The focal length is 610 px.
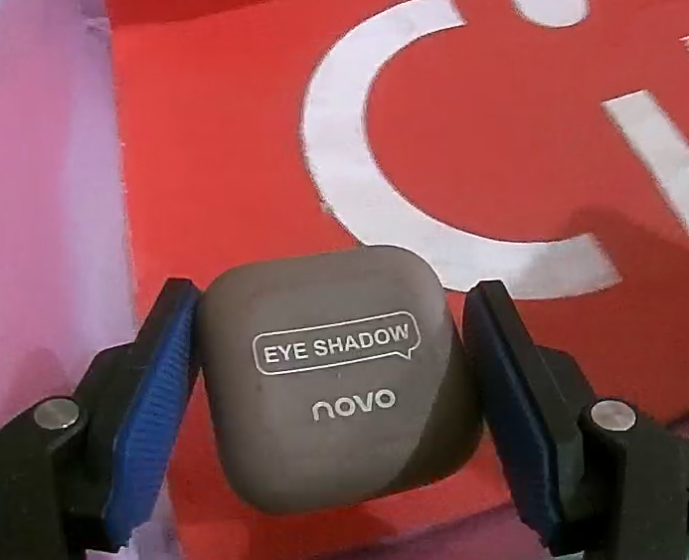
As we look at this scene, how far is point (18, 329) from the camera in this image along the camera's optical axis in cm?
11.8

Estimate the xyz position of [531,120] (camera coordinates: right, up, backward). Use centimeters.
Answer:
(6.6, 5.3, -20.2)

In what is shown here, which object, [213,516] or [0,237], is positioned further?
[213,516]

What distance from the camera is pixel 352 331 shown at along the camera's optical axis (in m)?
0.109

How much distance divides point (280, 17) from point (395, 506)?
7.06 inches

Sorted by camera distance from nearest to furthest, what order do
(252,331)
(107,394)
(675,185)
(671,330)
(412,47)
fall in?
(107,394), (252,331), (671,330), (675,185), (412,47)

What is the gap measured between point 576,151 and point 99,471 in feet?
0.582

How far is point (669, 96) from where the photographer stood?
0.205 metres

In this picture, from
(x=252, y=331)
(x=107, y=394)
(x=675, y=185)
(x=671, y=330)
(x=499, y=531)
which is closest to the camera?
(x=107, y=394)

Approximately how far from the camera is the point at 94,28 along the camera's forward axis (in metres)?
0.212

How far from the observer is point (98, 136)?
7.60 inches

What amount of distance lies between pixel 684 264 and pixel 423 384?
0.382 feet

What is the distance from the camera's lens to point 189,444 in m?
0.150

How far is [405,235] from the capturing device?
7.14 inches

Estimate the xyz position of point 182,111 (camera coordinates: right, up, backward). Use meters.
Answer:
(-0.057, 0.057, -0.202)

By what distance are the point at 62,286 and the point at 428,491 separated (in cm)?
10.4

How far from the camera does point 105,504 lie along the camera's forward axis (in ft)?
0.228

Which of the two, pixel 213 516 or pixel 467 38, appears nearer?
pixel 213 516

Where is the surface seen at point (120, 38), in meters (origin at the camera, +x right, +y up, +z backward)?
(-0.088, 0.092, -0.215)

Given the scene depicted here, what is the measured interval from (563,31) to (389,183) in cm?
10.5

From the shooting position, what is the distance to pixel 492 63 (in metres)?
0.214

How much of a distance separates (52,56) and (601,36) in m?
0.207
